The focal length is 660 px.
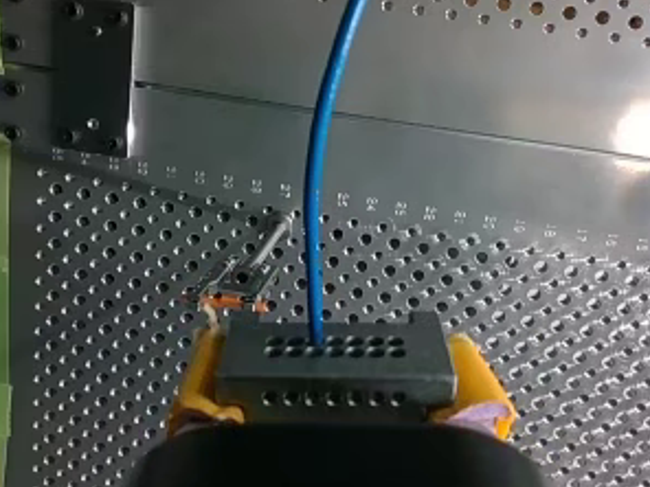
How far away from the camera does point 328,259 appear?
1.517ft

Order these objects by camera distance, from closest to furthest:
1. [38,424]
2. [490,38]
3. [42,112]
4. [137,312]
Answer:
1. [490,38]
2. [42,112]
3. [137,312]
4. [38,424]

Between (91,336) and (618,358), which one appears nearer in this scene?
(618,358)

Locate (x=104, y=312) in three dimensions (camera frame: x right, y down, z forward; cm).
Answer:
(-16.3, 5.1, 48.8)

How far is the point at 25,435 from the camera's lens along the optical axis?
20.53 inches

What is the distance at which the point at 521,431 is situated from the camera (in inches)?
18.91

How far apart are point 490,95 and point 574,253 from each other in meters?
0.120

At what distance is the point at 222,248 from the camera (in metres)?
0.467

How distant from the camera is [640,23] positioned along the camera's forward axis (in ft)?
1.331

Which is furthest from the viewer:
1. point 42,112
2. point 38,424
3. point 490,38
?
point 38,424

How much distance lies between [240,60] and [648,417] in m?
0.376

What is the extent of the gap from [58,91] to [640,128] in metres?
0.378

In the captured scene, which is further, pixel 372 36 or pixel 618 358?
pixel 618 358

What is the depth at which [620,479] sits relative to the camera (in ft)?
1.588

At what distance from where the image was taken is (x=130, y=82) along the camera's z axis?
1.442 feet

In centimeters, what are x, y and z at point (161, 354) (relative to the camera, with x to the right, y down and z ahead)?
(-12.2, 8.3, 49.1)

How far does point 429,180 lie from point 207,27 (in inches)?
6.88

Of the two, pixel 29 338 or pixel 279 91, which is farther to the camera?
pixel 29 338

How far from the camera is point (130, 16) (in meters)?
0.426

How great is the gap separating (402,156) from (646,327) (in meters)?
0.204

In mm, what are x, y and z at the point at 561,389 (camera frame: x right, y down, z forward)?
(168, 104, 469)

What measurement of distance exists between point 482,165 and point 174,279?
0.229 metres

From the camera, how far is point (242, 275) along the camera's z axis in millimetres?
342
